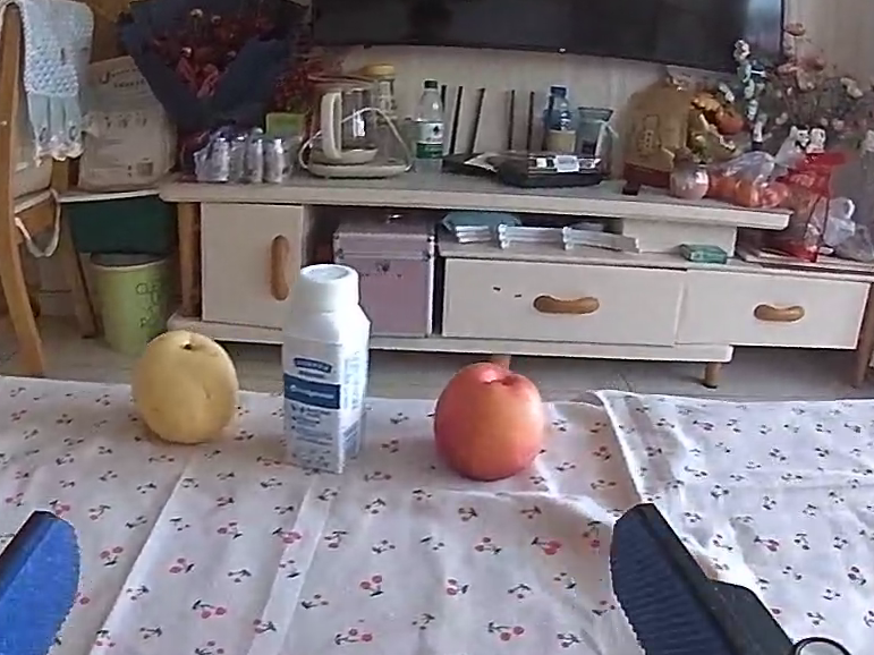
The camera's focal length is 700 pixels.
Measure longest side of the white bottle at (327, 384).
142 millimetres

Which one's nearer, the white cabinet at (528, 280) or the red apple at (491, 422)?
The red apple

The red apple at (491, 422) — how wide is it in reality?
76 millimetres

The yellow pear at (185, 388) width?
78 millimetres

